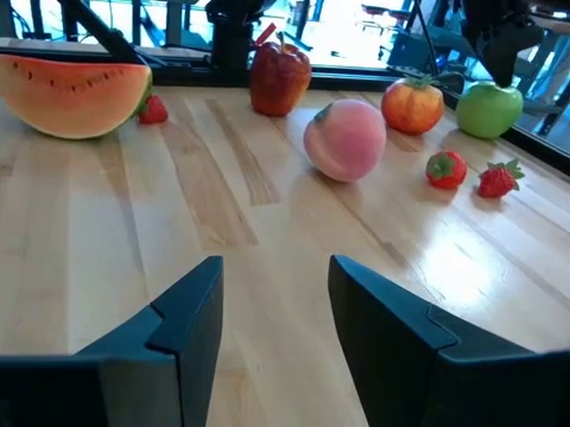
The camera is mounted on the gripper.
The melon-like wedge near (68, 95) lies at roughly 33.6cm from the camera.
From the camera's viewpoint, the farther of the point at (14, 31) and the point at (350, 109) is the point at (14, 31).
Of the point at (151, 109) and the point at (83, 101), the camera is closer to the point at (83, 101).
